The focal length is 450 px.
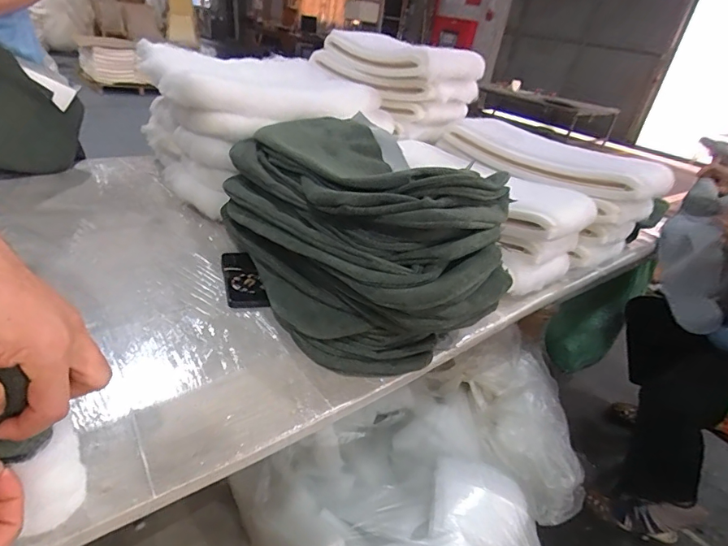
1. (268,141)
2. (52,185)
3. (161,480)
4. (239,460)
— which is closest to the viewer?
(161,480)

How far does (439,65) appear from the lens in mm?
1053

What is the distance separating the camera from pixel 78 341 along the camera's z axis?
33.4 cm

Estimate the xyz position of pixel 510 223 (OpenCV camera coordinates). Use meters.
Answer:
(0.253, -0.085, 0.800)

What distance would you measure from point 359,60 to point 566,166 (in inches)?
24.34

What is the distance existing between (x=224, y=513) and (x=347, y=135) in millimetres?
964

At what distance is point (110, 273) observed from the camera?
71.2cm

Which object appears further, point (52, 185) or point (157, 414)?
point (52, 185)

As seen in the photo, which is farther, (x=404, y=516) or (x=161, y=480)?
(x=404, y=516)

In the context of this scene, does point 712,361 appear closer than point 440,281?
No

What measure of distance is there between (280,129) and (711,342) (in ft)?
3.915

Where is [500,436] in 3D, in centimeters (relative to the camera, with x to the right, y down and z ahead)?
(33.3, 40.0, 112.4)

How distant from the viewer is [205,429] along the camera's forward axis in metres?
0.499

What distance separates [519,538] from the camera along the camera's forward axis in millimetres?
877

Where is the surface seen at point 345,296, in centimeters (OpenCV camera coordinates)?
(-2.5, 3.2, 60.9)

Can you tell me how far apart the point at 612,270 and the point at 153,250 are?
1031 mm

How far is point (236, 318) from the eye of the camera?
670 mm

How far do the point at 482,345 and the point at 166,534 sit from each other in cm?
91.7

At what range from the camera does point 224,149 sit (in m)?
0.871

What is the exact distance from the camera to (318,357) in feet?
2.013

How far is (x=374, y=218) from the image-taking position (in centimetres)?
57.6

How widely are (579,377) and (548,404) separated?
2.692ft

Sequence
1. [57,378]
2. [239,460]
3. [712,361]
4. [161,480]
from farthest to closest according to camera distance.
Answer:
[712,361]
[239,460]
[161,480]
[57,378]
